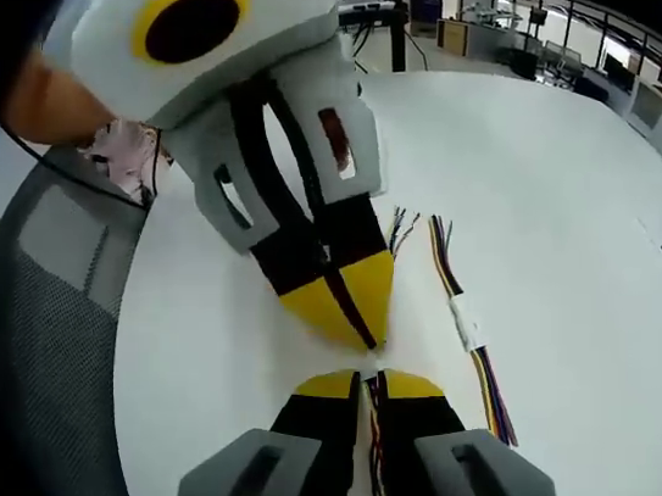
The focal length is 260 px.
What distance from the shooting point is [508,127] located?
0.827ft

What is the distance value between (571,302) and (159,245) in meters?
0.350

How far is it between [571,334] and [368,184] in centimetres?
16.0

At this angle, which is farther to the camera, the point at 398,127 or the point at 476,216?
the point at 398,127

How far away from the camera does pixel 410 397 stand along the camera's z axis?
0.263ft

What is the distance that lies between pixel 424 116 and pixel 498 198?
16.0 cm

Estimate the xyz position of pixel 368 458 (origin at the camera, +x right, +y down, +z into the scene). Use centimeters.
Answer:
(1.5, 10.3, 9.4)

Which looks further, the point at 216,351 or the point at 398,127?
the point at 398,127

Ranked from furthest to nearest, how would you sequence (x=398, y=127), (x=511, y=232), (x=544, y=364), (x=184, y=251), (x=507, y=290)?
(x=398, y=127) → (x=184, y=251) → (x=511, y=232) → (x=507, y=290) → (x=544, y=364)

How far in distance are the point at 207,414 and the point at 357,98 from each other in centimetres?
17.8

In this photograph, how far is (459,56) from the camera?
2762 millimetres

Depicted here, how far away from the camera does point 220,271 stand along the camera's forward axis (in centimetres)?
18.1

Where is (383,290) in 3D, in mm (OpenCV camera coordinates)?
(21, 17, 101)

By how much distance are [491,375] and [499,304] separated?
47mm

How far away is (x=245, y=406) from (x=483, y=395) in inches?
5.16

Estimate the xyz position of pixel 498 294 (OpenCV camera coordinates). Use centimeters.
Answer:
(10.3, 2.8, 13.4)

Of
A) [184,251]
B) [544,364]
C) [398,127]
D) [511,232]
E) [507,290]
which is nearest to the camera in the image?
[544,364]

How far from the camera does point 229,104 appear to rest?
0.080 meters

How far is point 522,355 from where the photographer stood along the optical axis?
0.355 ft

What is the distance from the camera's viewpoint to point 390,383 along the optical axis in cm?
9.0

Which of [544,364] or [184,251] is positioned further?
[184,251]

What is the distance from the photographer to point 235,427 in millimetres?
114

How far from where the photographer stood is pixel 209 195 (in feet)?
0.309
